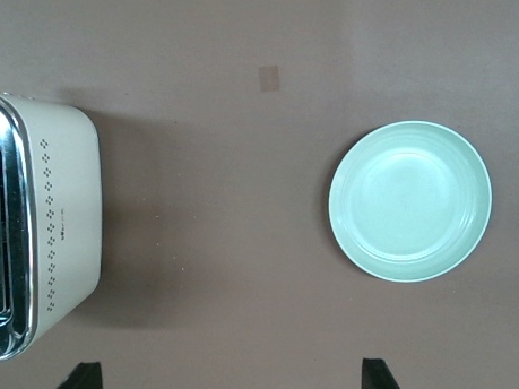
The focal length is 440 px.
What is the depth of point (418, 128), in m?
0.527
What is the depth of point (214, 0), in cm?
52.4
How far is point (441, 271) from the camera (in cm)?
54.7
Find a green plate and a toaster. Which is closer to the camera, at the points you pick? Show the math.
Green plate: at (411, 193), depth ≈ 54.8 cm
Toaster: at (8, 163), depth ≈ 37.1 cm
Comparison: 37.1 < 54.8
Answer: toaster
